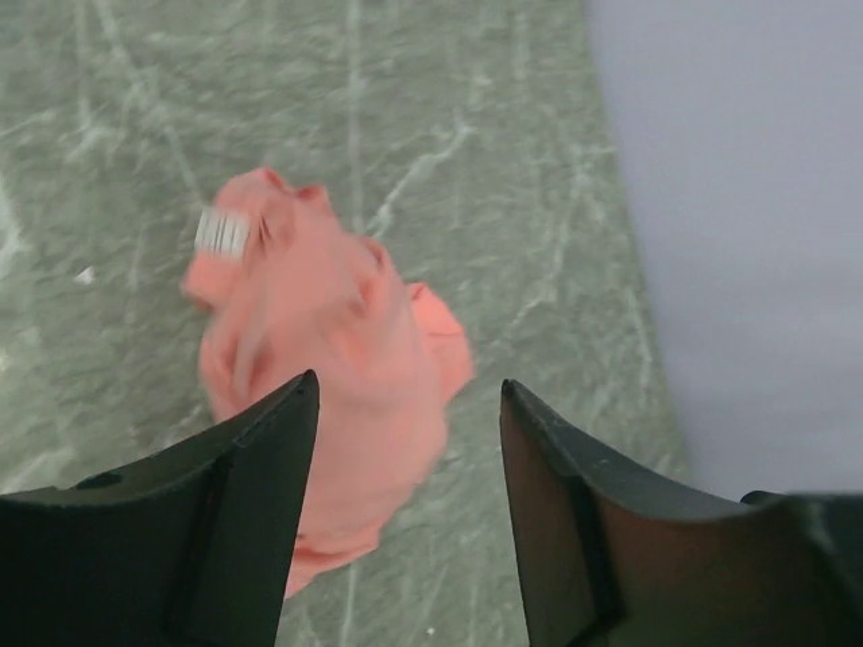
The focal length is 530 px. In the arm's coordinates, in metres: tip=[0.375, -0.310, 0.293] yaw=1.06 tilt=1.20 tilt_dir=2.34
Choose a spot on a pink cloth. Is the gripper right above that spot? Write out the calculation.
Pink cloth: pixel (304, 295)
Going straight down, the gripper lands at: (192, 417)
Offset right in the picture: about 0.030 m
Offset up in the picture: about 0.067 m
Picture right, in the arm's axes = (cos(yaw), sin(yaw)) = (cos(1.06), sin(1.06)) = (0.489, 0.872)
Picture up, in the arm's axes = (-sin(yaw), cos(yaw)) = (-0.872, 0.489)
Move = offset right * picture right + offset up * picture up = 0.030 * (0.489, 0.872) + 0.067 * (-0.872, 0.489) = (-0.044, 0.059) m
Goal = tip + move = (0.375, -0.310) + (-0.044, 0.059) = (0.331, -0.251) m
Length of the move = sqrt((-0.044)^2 + 0.059^2) = 0.074 m
Lined up (within 0.02 m)? 0.074 >= 0.02, so no
